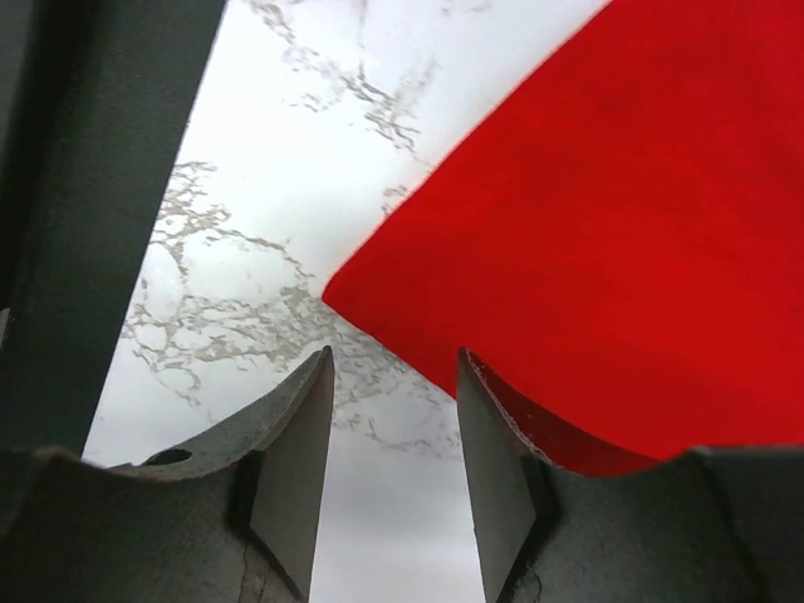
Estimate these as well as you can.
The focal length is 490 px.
Q1. What lateral offset separates the red cloth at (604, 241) from the gripper's fingertips?
[A] right by 0.066 m [B] left by 0.066 m
A1. A

Q2. After going 0.07 m forward, am I still short of the red cloth?
[A] No [B] Yes
A2. A

